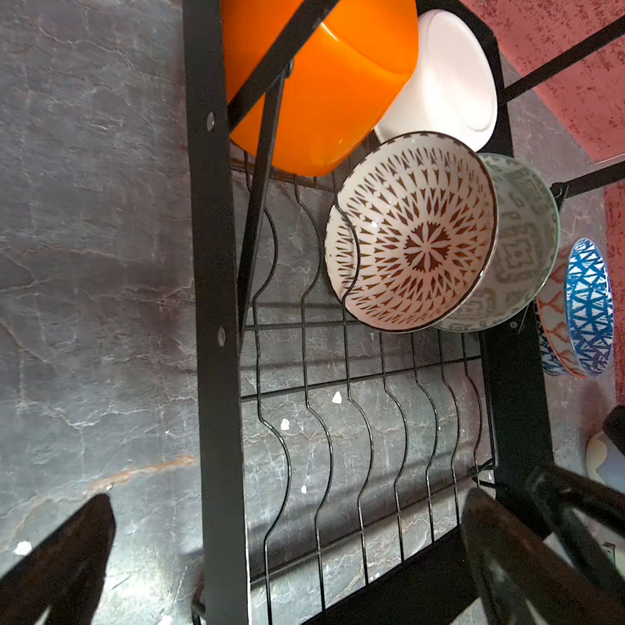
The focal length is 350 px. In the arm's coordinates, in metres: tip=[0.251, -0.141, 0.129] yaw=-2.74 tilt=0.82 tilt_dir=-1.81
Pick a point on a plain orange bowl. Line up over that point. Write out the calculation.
Plain orange bowl: pixel (356, 61)
Going straight down, the gripper lands at: (165, 442)
Error right in the image ~ 0.051 m
Error up in the image ~ 0.167 m
Image right, in the arm's axes = (cos(yaw), sin(yaw)) = (cos(-2.74), sin(-2.74)) = (-0.920, -0.391)
Image up, in the arm's axes = (-sin(yaw), cos(yaw)) = (0.391, -0.920)
Move = error right * image right + error up * image up = 0.051 * (-0.920, -0.391) + 0.167 * (0.391, -0.920) = (0.018, -0.174) m
Goal = tip + move = (0.251, -0.141) + (0.018, -0.174) = (0.269, -0.315) m
Length of the move = sqrt(0.018**2 + (-0.174)**2) = 0.175 m
Lined up already (within 0.02 m)? 0.175 >= 0.02, so no
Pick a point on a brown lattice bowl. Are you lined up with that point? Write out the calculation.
Brown lattice bowl: pixel (412, 220)
Going straight down, the gripper lands at: (165, 442)
Error right in the image ~ 0.155 m
Error up in the image ~ 0.136 m
Image right, in the arm's axes = (cos(yaw), sin(yaw)) = (cos(-2.74), sin(-2.74)) = (-0.920, -0.391)
Image up, in the arm's axes = (-sin(yaw), cos(yaw)) = (0.391, -0.920)
Move = error right * image right + error up * image up = 0.155 * (-0.920, -0.391) + 0.136 * (0.391, -0.920) = (-0.089, -0.186) m
Goal = tip + move = (0.251, -0.141) + (-0.089, -0.186) = (0.162, -0.327) m
Length of the move = sqrt((-0.089)**2 + (-0.186)**2) = 0.206 m
Lined up (within 0.02 m)? 0.206 >= 0.02, so no
